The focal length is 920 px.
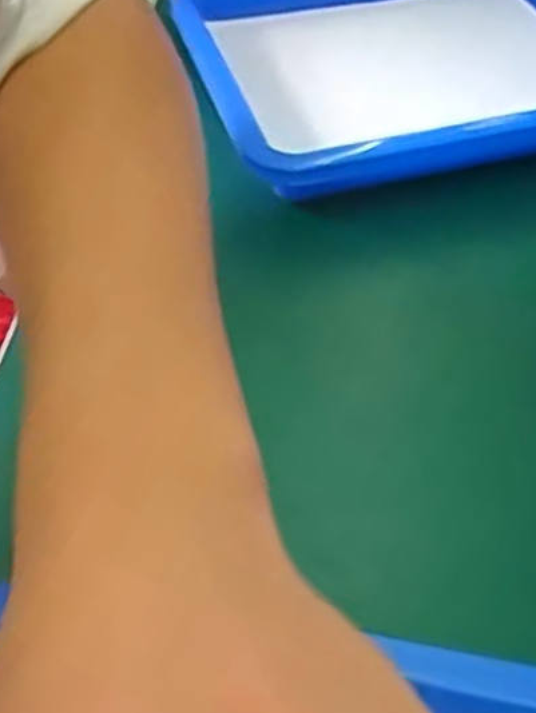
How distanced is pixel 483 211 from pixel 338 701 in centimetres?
29.0

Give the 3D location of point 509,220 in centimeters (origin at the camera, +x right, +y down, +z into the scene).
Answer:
(10.7, -6.0, 39.9)

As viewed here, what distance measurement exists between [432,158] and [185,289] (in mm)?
183

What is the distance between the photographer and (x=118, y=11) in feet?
0.95

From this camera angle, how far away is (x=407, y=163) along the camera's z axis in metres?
0.39

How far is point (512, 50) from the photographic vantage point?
0.49m

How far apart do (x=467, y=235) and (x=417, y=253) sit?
23 millimetres

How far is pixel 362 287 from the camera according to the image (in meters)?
0.41

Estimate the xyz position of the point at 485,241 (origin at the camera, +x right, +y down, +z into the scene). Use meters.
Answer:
(0.096, -0.051, 0.398)

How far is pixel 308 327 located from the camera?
16.89 inches

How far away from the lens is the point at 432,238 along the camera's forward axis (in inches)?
15.67

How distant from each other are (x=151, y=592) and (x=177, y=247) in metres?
0.11

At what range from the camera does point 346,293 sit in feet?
1.37

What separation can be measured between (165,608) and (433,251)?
275mm

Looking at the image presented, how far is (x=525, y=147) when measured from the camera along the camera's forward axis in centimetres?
40.5

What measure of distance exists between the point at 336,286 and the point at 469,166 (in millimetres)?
81

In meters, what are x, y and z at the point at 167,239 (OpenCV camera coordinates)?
(-0.027, -0.032, 0.248)

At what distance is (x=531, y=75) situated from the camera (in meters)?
0.49
